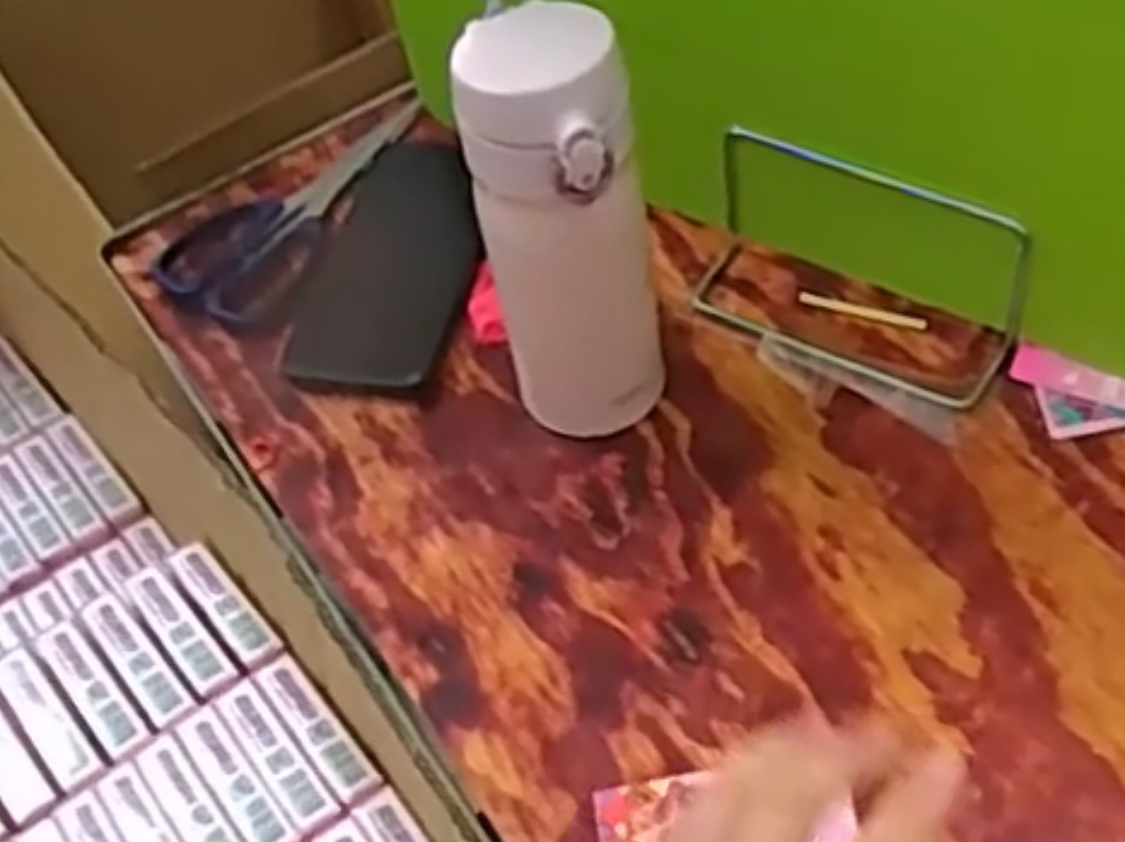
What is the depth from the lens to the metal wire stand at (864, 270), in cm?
64.7
